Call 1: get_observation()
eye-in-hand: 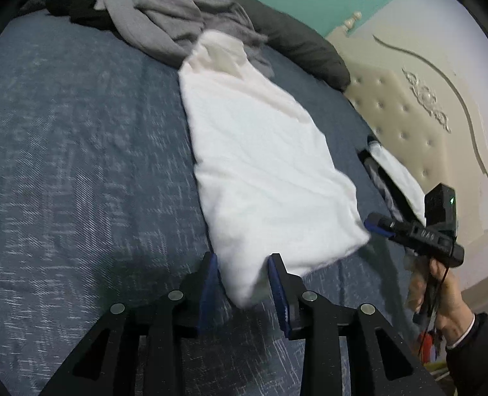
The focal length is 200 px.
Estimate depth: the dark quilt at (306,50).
24.7 inches
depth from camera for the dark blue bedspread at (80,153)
4.2 inches
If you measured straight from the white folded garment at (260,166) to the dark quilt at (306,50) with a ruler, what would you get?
30.5 inches
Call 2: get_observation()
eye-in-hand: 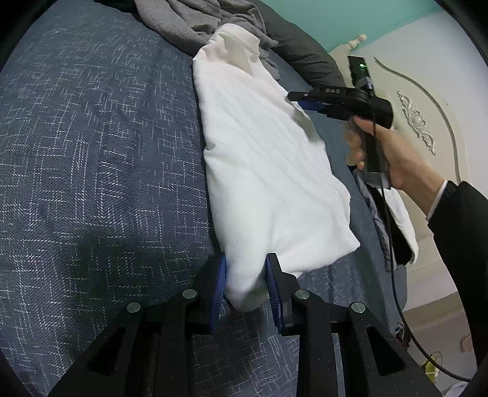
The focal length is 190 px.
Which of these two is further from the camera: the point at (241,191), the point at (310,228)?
The point at (310,228)
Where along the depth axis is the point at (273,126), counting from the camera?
8.5 inches
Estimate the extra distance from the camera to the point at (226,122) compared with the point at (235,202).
1.3 inches
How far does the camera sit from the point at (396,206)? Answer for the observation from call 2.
14.6 inches
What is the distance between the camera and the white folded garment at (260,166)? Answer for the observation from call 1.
7.5 inches
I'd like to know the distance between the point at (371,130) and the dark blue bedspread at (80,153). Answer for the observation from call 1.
40.4 inches
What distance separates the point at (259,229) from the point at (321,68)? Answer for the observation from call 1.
35.9 inches
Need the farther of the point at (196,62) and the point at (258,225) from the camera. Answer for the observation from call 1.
The point at (196,62)
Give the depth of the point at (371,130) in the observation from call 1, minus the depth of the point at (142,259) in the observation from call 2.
26.6 inches
